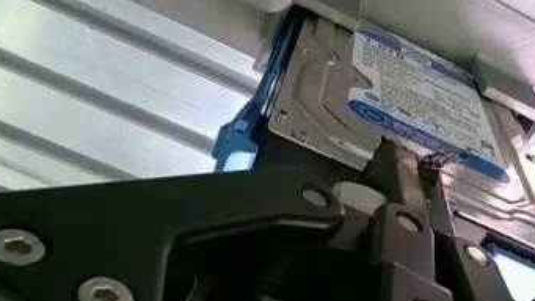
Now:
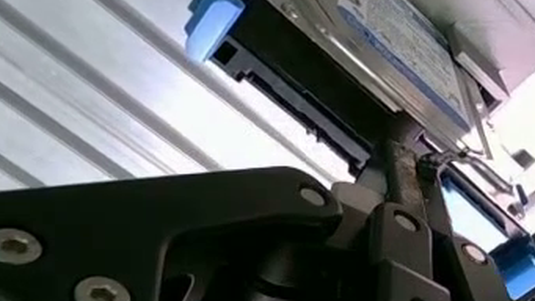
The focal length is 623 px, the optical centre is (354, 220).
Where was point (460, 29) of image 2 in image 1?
[482, 59]
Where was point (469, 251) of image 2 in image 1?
on the gripper
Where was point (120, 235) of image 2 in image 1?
on the gripper
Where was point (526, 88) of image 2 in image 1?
out of view
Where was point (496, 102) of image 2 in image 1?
out of view
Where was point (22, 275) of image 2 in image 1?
on the gripper
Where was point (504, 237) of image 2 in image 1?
out of view
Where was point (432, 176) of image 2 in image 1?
on the gripper
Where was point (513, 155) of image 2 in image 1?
out of view
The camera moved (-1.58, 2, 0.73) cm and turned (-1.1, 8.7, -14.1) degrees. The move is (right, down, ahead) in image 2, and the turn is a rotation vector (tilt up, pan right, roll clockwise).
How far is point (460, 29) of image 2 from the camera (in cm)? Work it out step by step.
Same point in image 1: (482, 59)
Lens distortion: small
Corrected for the turn = (482, 59) rotated by (1.1, -8.7, 14.1) degrees = (423, 74)
Shift in y = 74 - 29 = 45 px
Pixels from centre = 74 - 220 = -146 px
Depth = (focal length * move down - pixels from centre * move ahead) / shift = (623 * 2 - (-146) * 0.73) / 45 = (1246 - (-106.58)) / 45 = 1352.58 / 45 = 30.1 cm
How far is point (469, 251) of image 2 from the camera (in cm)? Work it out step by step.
Same point in image 1: it moves with the camera, so can't triangulate
Depth ≈ 12.3 cm
